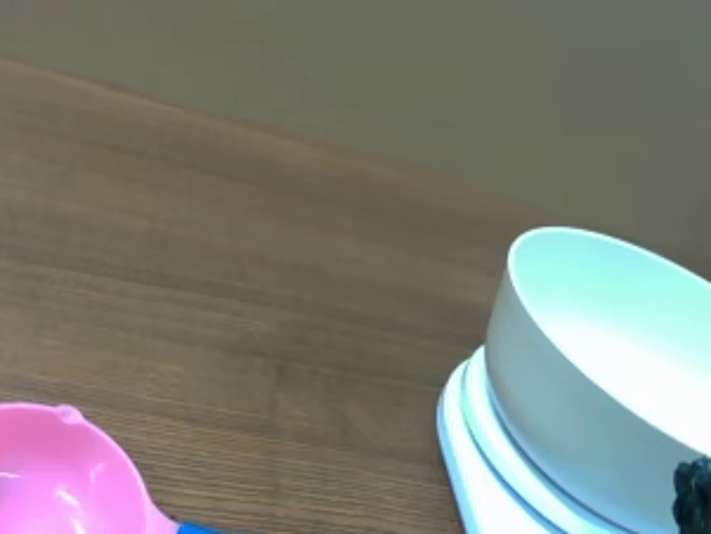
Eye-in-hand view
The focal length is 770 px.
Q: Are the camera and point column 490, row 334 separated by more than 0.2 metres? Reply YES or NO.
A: YES
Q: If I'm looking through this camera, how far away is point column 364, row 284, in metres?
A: about 0.482 metres
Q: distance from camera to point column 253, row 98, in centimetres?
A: about 60.5 centimetres
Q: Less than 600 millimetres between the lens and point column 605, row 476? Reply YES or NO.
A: YES
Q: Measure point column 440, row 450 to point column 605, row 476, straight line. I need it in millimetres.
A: about 97 millimetres
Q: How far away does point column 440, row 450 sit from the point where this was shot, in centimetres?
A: about 37.9 centimetres
